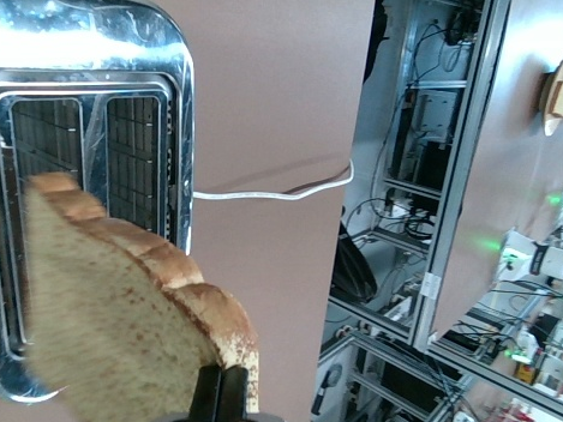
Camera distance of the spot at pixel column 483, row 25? 1176mm
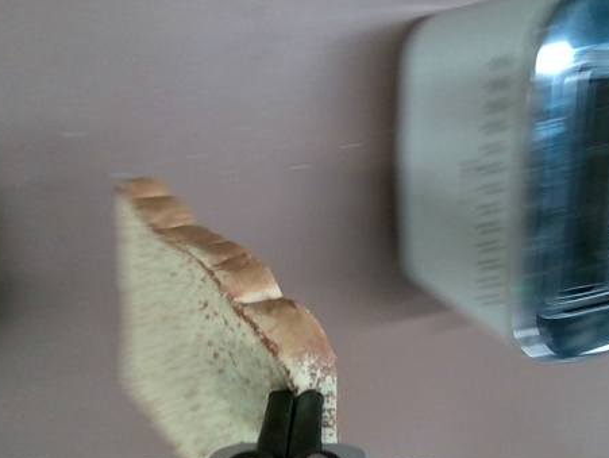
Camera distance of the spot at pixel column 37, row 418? 425mm
